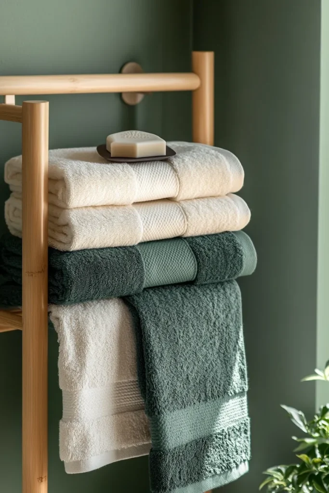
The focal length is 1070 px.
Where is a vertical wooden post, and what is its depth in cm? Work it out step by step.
Pixel: (203, 97)
Endpoints: (203, 51), (203, 143)
Span in pixels = 143 - 51 = 92 px
Physical span: about 14.5 cm
Depth = focal length * physical span / span in pixels = 1070 * 14.5 / 92 = 168.6 cm
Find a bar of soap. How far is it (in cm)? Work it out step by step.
Pixel: (135, 144)
Endpoints: (106, 143), (165, 145)
Span in pixels = sqrt((165 - 106)^2 + (145 - 143)^2) = 59 px
Physical span: about 8.3 cm
Depth = focal length * physical span / span in pixels = 1070 * 8.3 / 59 = 150.5 cm
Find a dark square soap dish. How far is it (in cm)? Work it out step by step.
Pixel: (132, 160)
Endpoints: (97, 151), (174, 155)
Span in pixels = sqrt((174 - 97)^2 + (155 - 151)^2) = 77 px
Physical span: about 10.8 cm
Depth = focal length * physical span / span in pixels = 1070 * 10.8 / 77 = 150.1 cm
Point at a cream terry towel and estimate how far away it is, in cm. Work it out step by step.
Pixel: (135, 222)
Endpoints: (8, 227), (249, 216)
Span in pixels = sqrt((249 - 8)^2 + (227 - 216)^2) = 241 px
Physical span: about 33.2 cm
Depth = focal length * physical span / span in pixels = 1070 * 33.2 / 241 = 147.4 cm
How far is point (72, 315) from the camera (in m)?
1.425
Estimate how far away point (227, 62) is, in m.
1.765
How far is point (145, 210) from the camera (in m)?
1.476
